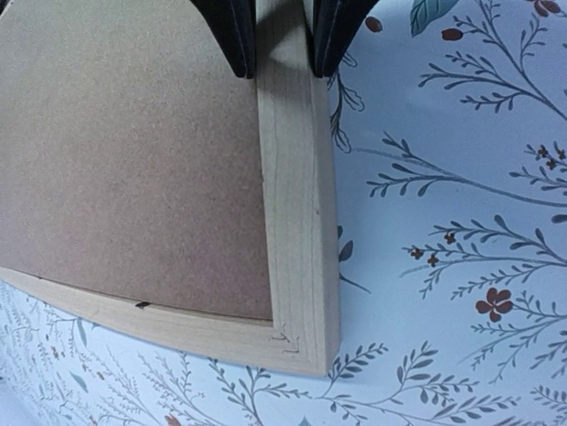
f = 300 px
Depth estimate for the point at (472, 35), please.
~3.3 inches.

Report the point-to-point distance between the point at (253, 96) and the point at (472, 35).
~3.5 inches.

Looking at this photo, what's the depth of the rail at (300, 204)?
~3.7 inches.

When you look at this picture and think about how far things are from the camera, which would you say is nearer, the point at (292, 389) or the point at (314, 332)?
The point at (314, 332).

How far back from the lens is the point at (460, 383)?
~3.9 inches.

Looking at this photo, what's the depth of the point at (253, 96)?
~4.0 inches.

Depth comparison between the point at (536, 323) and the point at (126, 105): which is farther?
The point at (126, 105).

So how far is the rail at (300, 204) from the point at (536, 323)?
~4.2 inches.

